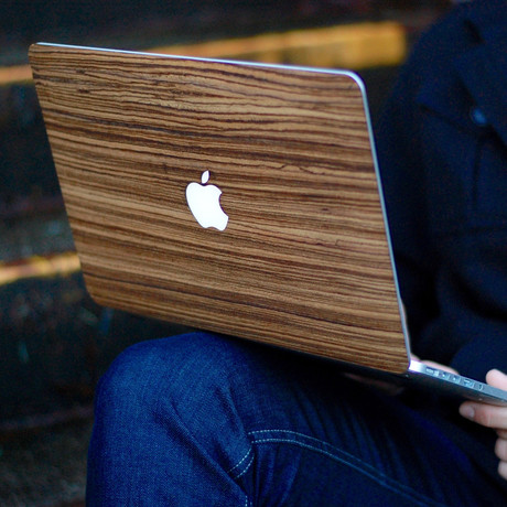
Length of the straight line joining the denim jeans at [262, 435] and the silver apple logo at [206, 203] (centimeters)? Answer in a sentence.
The distance separating the denim jeans at [262, 435] and the silver apple logo at [206, 203] is roughly 22.8 cm.
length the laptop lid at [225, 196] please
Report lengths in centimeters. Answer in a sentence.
Along its longest axis, the laptop lid at [225, 196] measures 37.5 cm.
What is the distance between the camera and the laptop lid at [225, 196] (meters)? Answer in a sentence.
From the lens, the laptop lid at [225, 196] is about 0.905 m away.
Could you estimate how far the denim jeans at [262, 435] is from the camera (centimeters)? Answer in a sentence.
The denim jeans at [262, 435] appears at a camera distance of 99.9 cm.
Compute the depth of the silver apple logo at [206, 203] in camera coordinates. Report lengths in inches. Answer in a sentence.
The distance between the lens and the silver apple logo at [206, 203] is 36.3 in.
